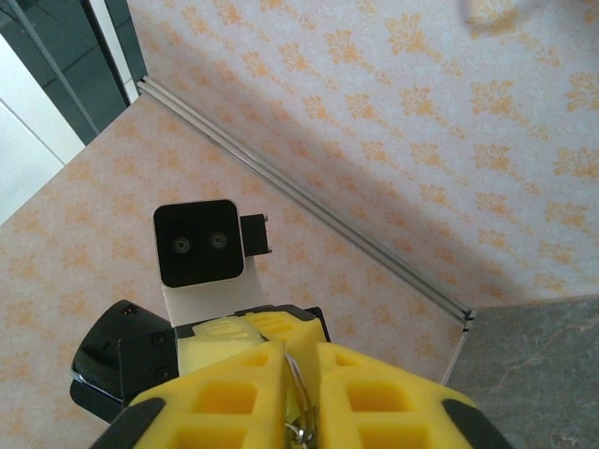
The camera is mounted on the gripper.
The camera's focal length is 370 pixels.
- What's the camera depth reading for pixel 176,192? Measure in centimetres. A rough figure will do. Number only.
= 83
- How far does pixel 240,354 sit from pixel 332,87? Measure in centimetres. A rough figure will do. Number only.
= 52
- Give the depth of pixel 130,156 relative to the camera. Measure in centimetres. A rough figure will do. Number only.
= 83
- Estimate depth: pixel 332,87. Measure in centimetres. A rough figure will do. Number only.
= 55
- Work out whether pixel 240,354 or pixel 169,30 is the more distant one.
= pixel 169,30
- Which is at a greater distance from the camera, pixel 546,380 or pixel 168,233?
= pixel 546,380
